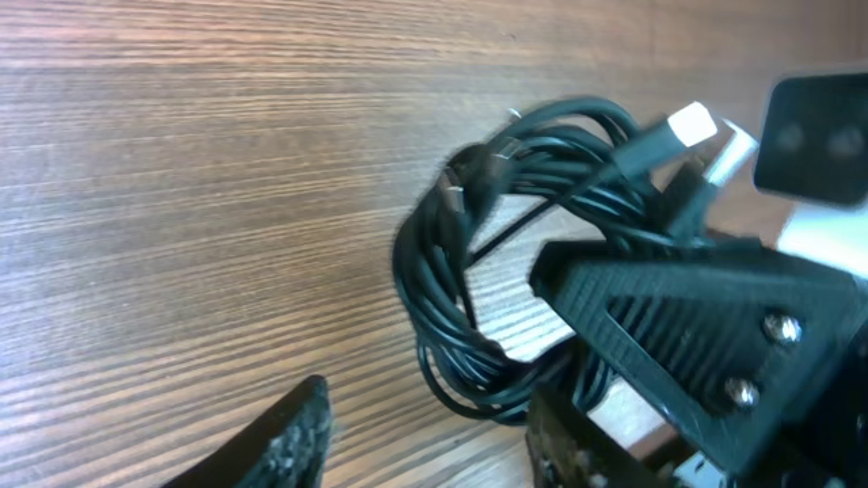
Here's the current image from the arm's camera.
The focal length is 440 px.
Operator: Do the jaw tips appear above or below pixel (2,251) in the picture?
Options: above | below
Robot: below
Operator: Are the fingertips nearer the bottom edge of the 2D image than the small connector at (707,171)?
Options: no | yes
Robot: yes
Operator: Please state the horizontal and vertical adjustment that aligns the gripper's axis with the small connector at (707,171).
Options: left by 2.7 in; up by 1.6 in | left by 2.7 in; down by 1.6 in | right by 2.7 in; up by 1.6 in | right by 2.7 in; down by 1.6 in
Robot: right by 2.7 in; up by 1.6 in
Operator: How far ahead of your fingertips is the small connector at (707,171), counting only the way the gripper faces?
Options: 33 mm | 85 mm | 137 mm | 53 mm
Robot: 33 mm
